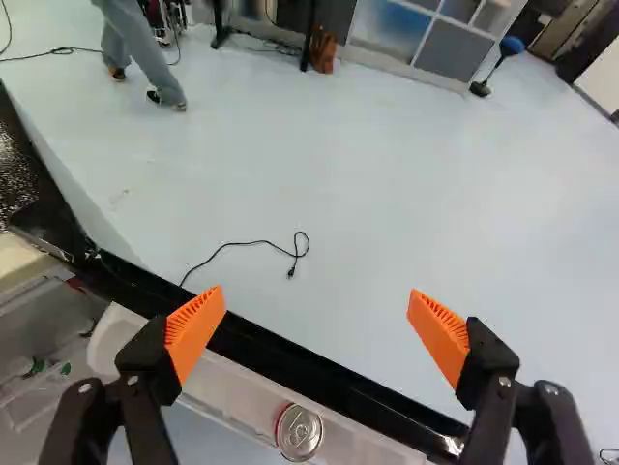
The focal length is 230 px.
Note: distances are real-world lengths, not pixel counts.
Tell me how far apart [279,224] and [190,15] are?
9.297 ft

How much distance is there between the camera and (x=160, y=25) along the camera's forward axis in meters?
1.94

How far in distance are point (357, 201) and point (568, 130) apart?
158.45 inches

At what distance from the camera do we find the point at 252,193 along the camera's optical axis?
1396 millimetres

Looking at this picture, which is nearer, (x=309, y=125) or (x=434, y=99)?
(x=309, y=125)

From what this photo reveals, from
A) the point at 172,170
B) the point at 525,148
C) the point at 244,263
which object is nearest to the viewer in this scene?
the point at 244,263

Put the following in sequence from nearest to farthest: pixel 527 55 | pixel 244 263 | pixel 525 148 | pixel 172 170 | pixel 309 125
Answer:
pixel 244 263
pixel 172 170
pixel 309 125
pixel 525 148
pixel 527 55

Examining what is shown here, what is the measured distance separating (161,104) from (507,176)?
2.97m

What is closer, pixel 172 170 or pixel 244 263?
pixel 244 263

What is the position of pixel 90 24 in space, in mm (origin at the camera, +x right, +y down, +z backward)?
(-2105, -2020, -1993)

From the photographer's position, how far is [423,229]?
61.30 inches

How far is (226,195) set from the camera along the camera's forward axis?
1344 mm

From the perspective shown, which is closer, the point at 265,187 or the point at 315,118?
the point at 265,187

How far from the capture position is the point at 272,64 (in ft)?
7.76

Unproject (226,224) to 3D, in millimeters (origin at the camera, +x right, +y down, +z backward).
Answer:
(-493, -103, -1245)

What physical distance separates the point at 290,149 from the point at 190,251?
3.302 feet

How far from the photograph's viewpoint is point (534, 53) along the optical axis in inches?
191.70

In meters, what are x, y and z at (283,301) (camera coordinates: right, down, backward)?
(-0.165, 0.275, -1.099)

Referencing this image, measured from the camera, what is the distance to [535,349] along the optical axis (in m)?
1.26

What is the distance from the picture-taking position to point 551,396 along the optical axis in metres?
0.09

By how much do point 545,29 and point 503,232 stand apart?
6.13 m

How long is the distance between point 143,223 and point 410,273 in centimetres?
144.1

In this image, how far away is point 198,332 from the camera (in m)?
0.14
